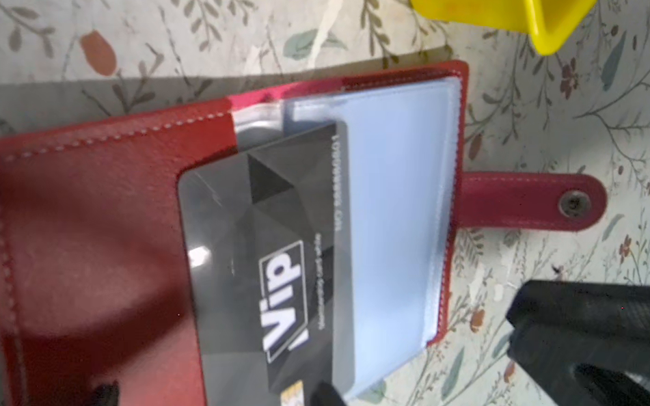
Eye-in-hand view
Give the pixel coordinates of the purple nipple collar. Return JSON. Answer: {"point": null}
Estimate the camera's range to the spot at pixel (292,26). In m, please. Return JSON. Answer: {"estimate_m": 0.122}
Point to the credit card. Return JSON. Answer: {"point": [271, 271]}
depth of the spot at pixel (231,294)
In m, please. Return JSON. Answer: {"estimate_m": 0.110}
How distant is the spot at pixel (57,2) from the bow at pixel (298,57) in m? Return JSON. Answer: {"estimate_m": null}
